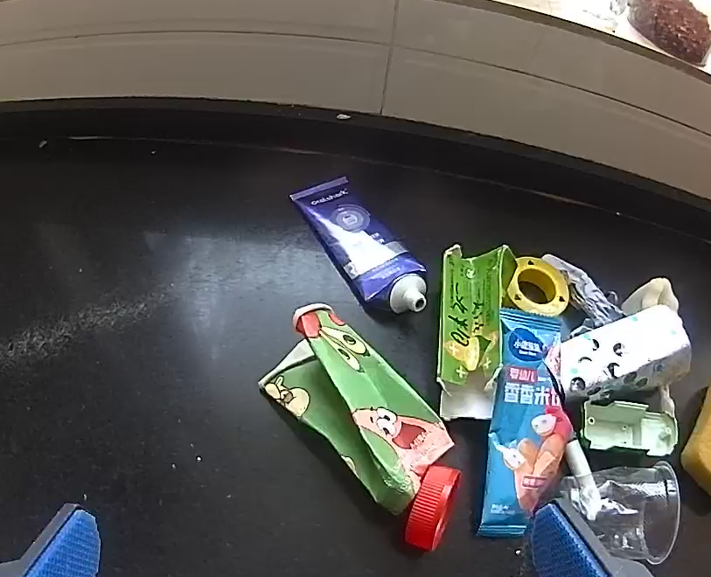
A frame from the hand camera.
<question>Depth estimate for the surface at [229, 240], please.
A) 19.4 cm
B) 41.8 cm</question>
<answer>B</answer>
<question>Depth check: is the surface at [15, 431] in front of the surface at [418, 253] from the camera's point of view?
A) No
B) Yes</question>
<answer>B</answer>
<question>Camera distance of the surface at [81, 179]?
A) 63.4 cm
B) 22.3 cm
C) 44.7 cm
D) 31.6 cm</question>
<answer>C</answer>
